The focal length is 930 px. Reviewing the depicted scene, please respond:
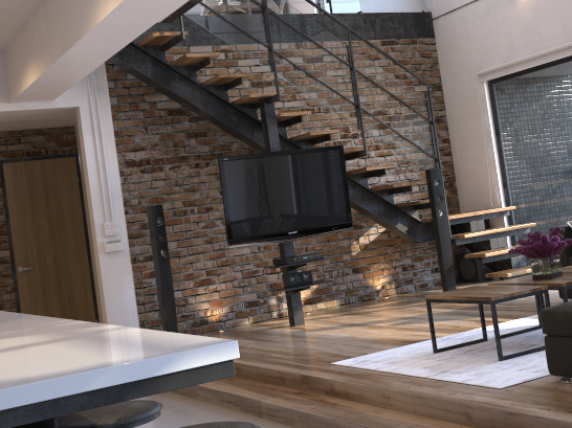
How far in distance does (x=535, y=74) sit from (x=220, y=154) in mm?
3108

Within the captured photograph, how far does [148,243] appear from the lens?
27.6 ft

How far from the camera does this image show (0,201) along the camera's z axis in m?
9.58

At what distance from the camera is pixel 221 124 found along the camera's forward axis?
8.25m

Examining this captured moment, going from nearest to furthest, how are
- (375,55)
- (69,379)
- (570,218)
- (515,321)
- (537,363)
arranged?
(69,379), (537,363), (515,321), (570,218), (375,55)

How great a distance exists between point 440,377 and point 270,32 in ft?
13.3

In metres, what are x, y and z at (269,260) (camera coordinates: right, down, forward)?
(-0.15, 0.44, 8.92)

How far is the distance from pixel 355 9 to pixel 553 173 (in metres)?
3.87

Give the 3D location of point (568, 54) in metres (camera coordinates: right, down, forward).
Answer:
(2.56, -1.44, 8.23)

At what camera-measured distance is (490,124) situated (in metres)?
9.35

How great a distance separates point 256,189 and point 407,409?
3.56m

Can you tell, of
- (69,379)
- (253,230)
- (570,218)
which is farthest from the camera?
(570,218)

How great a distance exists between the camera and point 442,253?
850cm

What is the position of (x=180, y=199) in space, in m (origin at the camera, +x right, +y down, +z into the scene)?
(-0.96, -0.14, 8.56)

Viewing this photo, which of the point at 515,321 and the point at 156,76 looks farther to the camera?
the point at 156,76

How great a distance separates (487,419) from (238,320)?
4.89m

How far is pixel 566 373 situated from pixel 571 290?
2.83 metres

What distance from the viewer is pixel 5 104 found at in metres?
7.93

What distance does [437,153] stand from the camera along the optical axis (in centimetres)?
865

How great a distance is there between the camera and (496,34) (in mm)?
9084

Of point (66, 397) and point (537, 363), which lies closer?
point (66, 397)

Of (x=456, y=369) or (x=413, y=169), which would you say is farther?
(x=413, y=169)

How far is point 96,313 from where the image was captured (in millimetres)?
9940
